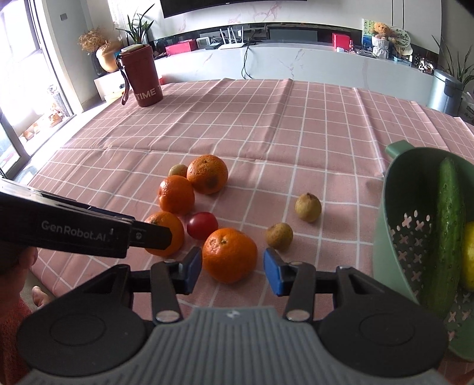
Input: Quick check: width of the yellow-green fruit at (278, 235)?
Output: approx. 0.024 metres
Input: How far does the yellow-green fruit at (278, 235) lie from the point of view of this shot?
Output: approx. 0.183 metres
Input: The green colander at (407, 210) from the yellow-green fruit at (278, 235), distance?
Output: approx. 0.145 metres
